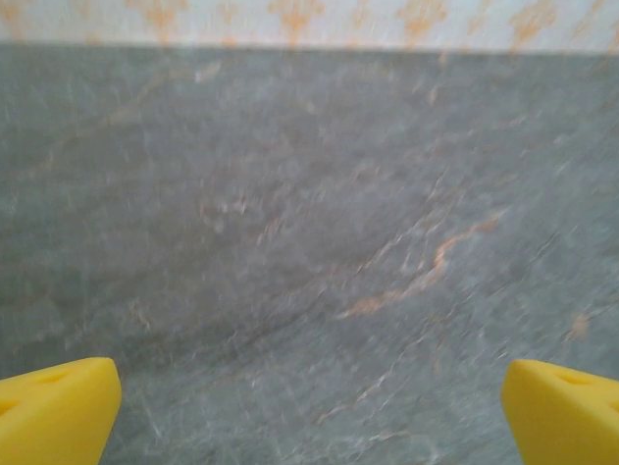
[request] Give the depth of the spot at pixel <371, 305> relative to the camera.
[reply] That's 27.9 centimeters.
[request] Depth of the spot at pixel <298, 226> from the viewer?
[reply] Maybe 30.7 centimeters.
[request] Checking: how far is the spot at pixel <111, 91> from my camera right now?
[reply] Depth: 36.1 centimeters.
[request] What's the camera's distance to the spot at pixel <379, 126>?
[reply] The depth is 38.1 centimeters.
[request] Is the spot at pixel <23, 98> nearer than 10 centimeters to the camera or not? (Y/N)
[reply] N
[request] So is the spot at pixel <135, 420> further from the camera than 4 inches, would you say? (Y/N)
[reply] Y
